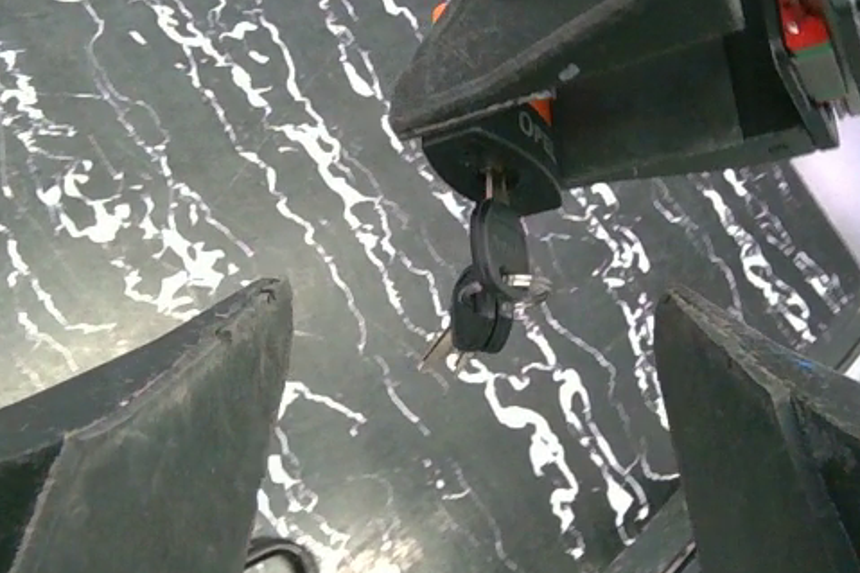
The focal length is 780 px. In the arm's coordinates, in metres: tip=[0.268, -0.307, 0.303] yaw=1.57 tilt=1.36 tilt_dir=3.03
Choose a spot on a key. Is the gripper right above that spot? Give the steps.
Key: at (496, 241)
Going straight down, the gripper lands at: (193, 471)
Gap right in the picture ≈ 0.020 m
Gap up in the picture ≈ 0.026 m
Picture right, in the arm's axes = (cos(yaw), sin(yaw)) = (cos(1.57), sin(1.57)) = (0.001, 1.000)
Picture up, in the arm's axes = (-sin(yaw), cos(yaw)) = (-1.000, 0.001)
Move = gap right · picture right + gap up · picture up = 0.020 · (0.001, 1.000) + 0.026 · (-1.000, 0.001) = (-0.026, 0.020) m
Goal = tip + move = (0.268, -0.307) + (-0.026, 0.020) = (0.242, -0.287) m
Length of the move = √((-0.026)² + 0.020²) = 0.033 m
Lined up (within 0.02 m)? 0.033 ≥ 0.02, so no
